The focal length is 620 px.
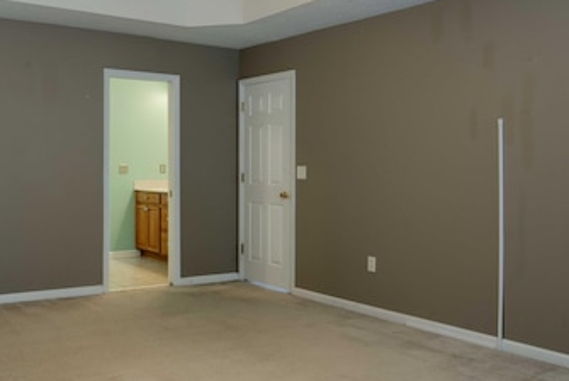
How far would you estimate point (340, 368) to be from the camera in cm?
367

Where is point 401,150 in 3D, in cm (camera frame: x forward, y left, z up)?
(481, -87, 31)

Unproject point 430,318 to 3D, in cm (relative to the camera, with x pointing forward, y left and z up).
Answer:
(463, -102, -91)

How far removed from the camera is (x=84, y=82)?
5267mm

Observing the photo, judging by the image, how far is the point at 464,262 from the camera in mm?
4420

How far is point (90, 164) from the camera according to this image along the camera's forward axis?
5335 millimetres

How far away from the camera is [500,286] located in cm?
421

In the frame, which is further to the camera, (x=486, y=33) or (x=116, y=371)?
(x=486, y=33)

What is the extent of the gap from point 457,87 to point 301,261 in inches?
82.9

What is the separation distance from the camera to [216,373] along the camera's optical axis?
3484 mm

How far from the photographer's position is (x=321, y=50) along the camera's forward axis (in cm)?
542

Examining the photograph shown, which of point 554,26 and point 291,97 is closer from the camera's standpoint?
point 554,26

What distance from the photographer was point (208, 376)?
3.42 metres

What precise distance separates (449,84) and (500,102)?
0.42m

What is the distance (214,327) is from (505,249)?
2.01m

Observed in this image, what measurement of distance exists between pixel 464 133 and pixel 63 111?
3.24m

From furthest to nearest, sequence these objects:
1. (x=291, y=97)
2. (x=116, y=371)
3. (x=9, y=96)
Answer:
(x=291, y=97) > (x=9, y=96) > (x=116, y=371)

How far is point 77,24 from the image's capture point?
509cm

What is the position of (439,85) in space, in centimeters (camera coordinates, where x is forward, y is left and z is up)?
(454, -108, 75)

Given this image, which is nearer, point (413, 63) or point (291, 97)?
point (413, 63)

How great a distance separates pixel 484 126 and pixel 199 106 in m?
2.79

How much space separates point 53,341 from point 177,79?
9.37 ft

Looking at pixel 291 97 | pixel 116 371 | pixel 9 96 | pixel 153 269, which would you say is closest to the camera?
pixel 116 371
